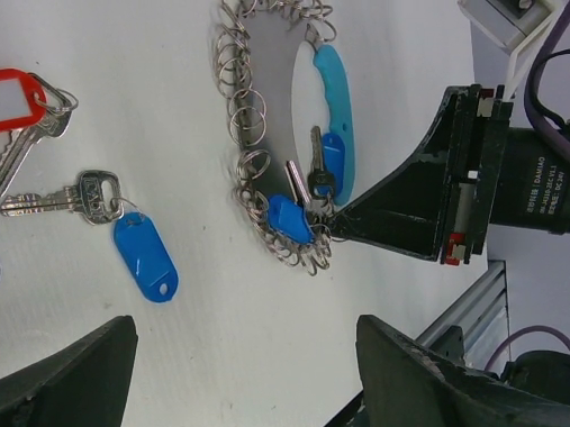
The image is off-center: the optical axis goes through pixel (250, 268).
<question>Determine the vector, in m, from the camera's origin to the light-blue oblong handle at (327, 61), with components along x right, y down, z forward.</question>
<answer>[0.056, -0.151, 0.317]</answer>
<question>Compute the position of the blue tag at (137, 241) relative to the camera in m. Axis convention: x right, y down, z forward.</question>
<answer>[-0.054, -0.013, 0.210]</answer>
